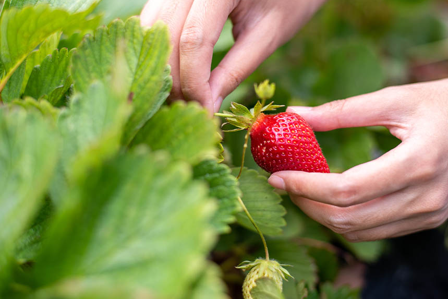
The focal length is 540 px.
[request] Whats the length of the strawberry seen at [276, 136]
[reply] 6 cm
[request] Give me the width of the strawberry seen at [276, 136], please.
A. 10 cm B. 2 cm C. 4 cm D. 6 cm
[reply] C
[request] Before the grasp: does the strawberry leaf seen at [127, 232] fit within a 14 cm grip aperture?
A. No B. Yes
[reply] B
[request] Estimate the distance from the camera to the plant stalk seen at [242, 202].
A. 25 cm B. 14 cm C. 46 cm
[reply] A
